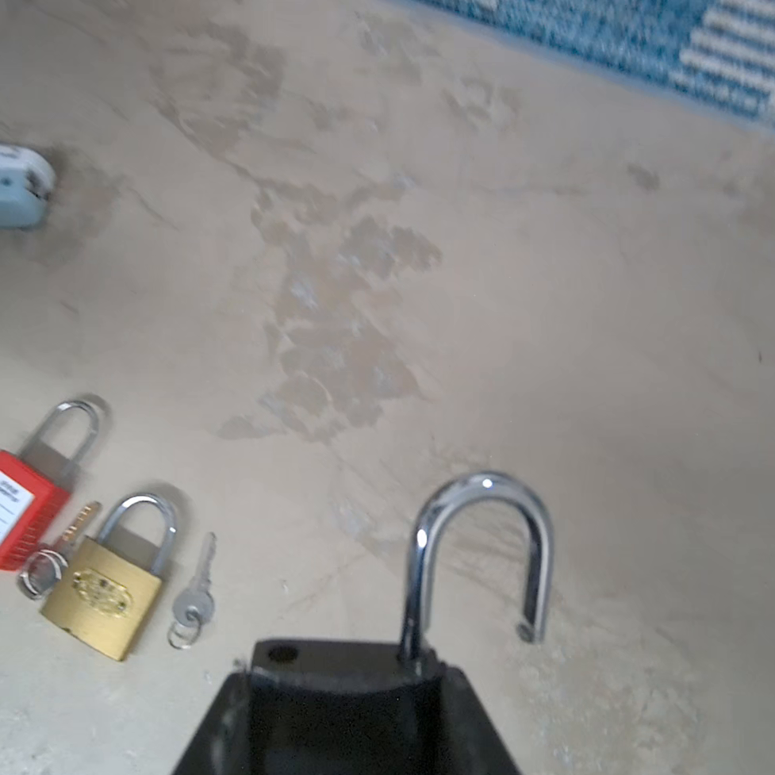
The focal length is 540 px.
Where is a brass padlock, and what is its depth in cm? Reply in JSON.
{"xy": [101, 600], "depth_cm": 25.9}
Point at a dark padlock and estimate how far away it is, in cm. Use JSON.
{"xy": [344, 700], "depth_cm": 8.2}
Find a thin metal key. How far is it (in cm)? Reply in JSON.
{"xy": [196, 604], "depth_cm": 27.3}
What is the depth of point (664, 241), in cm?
34.2
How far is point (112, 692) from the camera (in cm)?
26.2
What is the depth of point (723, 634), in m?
0.27
